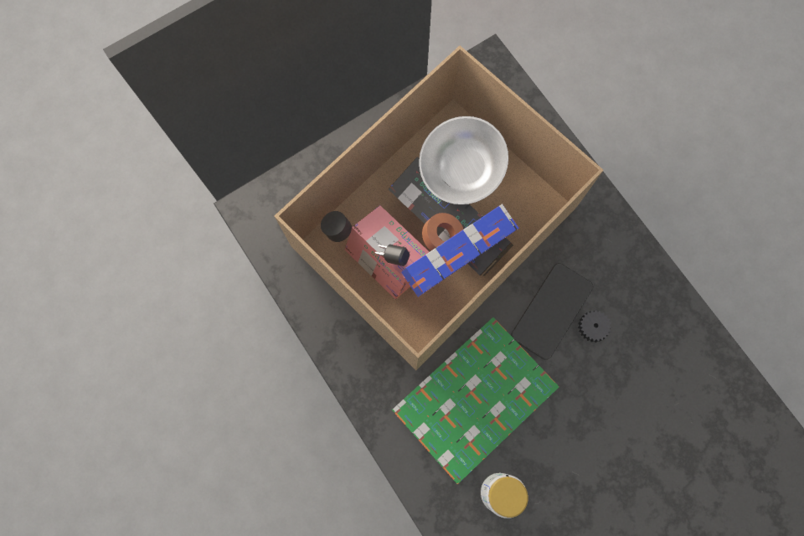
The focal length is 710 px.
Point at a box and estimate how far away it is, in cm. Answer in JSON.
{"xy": [459, 249], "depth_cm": 106.5}
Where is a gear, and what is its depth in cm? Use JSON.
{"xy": [599, 324], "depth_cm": 116.8}
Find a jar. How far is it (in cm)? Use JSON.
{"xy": [504, 495], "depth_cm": 102.2}
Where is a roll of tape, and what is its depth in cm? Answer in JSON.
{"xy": [440, 222], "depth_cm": 111.4}
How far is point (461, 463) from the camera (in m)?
1.115
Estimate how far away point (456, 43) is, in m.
2.341
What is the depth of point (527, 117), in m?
1.121
